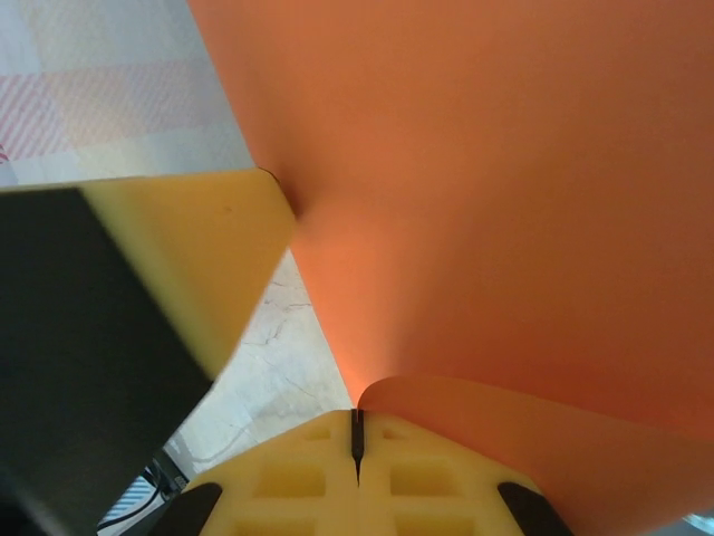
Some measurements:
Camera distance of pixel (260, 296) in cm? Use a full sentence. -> The distance between the lens and pixel (260, 296) is 8.0 centimetres.
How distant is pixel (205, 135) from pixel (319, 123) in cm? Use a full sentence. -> The vector from pixel (319, 123) to pixel (205, 135) has a length of 6.0 centimetres.
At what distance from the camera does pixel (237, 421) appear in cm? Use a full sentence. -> The distance from the camera to pixel (237, 421) comes out to 20.7 centimetres.
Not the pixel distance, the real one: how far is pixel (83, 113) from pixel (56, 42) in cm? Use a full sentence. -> Measured point to point, pixel (83, 113) and pixel (56, 42) are 2.9 centimetres apart.
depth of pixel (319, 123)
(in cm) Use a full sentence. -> The depth at pixel (319, 123) is 7.6 centimetres.
